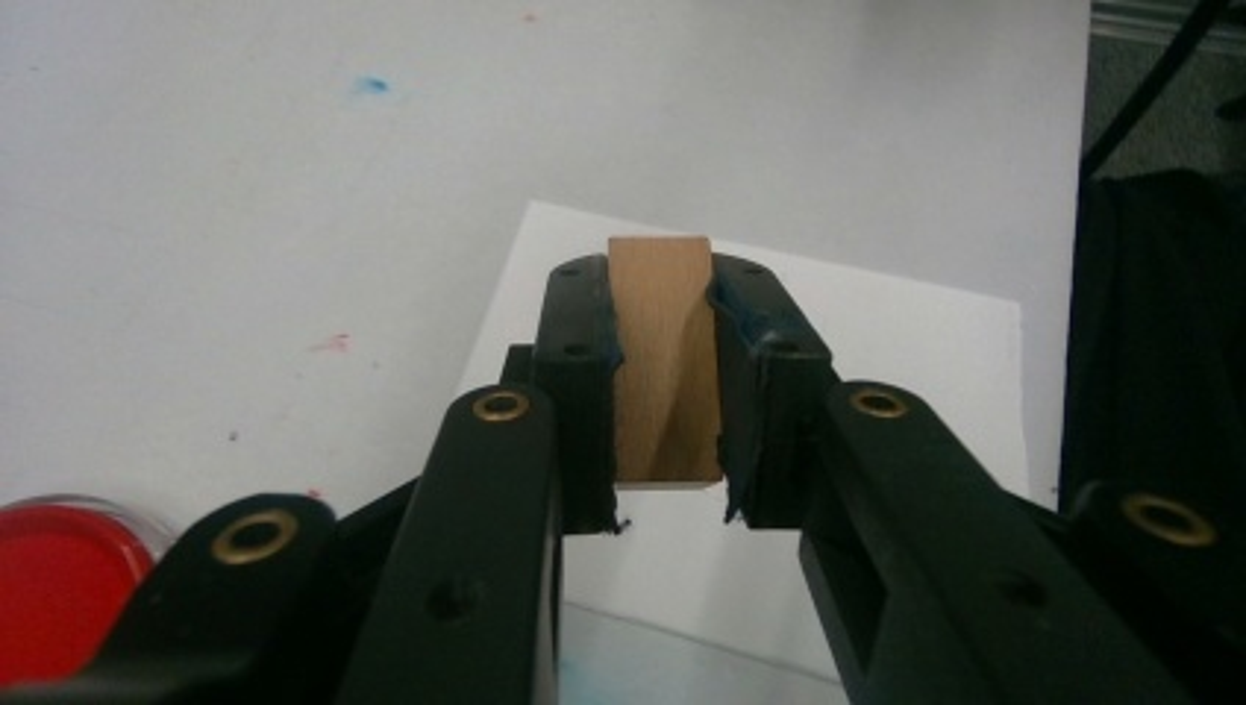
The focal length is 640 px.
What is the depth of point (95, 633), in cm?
14.5
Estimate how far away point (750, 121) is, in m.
0.200
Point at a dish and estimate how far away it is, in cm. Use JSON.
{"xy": [60, 577], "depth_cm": 15.0}
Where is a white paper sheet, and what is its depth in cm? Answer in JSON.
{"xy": [886, 365], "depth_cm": 16.9}
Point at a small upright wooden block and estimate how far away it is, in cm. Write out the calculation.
Location: (662, 365)
Edge pixels: (660, 237), (669, 484)
Apparent size = sqrt((669 - 660)^2 + (484 - 237)^2) = 247 px
Real size: about 4.0 cm
Depth = focal length * real size / apparent size = 640 * 4.0 / 247 = 10.4 cm
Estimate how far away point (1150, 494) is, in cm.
6.6
